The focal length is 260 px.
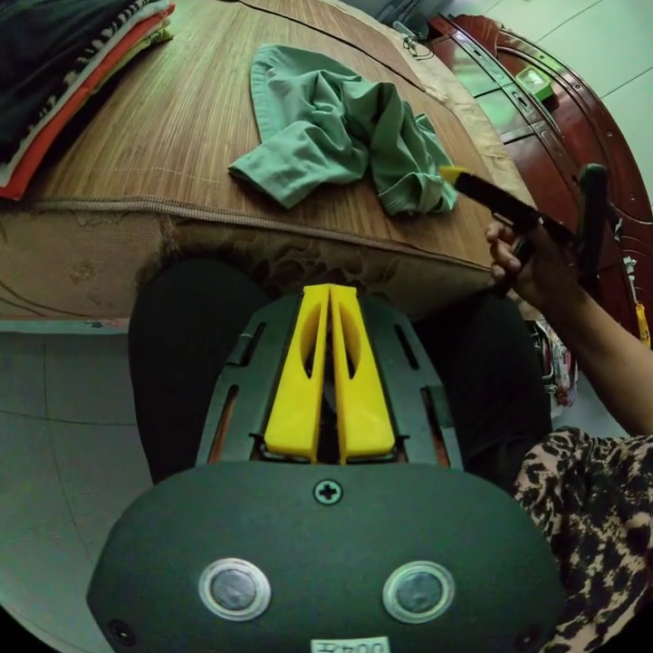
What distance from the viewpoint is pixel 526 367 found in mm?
372

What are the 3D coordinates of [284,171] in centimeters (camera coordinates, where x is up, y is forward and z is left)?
(16.8, 24.4, 4.7)

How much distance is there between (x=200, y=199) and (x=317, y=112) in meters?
0.227

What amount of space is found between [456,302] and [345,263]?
33.8 cm

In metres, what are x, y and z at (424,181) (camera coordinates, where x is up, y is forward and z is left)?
(0.210, 0.319, -0.146)

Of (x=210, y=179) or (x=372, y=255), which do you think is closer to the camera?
(x=210, y=179)

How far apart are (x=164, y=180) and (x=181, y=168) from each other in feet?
0.084

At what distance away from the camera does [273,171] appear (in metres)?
0.241

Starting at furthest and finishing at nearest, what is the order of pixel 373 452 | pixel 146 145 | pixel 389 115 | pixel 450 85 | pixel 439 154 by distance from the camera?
pixel 450 85 > pixel 439 154 > pixel 389 115 > pixel 146 145 > pixel 373 452

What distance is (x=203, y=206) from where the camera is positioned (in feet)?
0.708

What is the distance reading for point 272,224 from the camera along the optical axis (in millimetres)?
251

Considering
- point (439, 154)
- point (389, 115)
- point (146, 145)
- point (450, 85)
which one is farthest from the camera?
point (450, 85)

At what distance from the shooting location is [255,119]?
0.271m

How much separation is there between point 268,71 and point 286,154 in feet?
0.806

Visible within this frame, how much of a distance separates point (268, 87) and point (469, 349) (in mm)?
582

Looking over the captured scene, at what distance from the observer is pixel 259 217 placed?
245 millimetres

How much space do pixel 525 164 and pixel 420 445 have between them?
1321 mm

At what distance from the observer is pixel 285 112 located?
0.287 meters

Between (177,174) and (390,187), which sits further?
(390,187)

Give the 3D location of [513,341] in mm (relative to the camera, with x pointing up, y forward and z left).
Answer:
(-39, 402, -346)

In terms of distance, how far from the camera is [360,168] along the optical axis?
328 millimetres

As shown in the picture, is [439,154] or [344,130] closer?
[344,130]

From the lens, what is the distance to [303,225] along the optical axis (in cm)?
26.9
